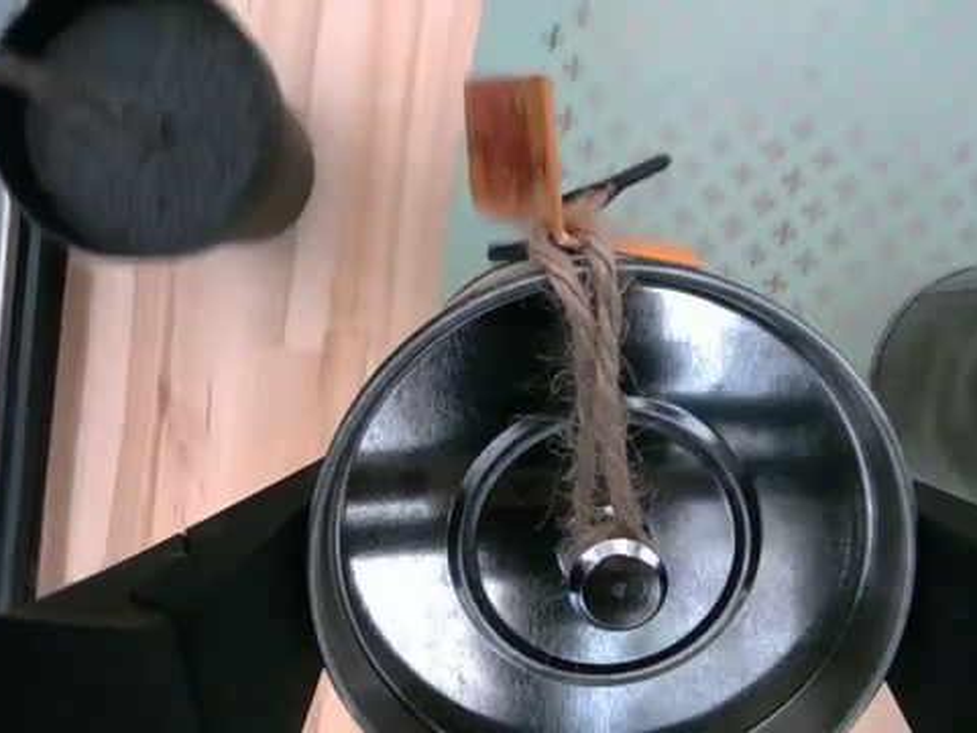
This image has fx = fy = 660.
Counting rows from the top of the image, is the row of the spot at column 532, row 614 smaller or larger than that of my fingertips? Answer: Larger
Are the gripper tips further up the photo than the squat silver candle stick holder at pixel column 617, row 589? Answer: Yep
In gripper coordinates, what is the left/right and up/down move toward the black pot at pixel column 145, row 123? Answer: 17.2 cm left, 6.0 cm up
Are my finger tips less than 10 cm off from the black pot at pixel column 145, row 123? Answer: Nope
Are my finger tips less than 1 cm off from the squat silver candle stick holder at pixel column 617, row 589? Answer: Nope
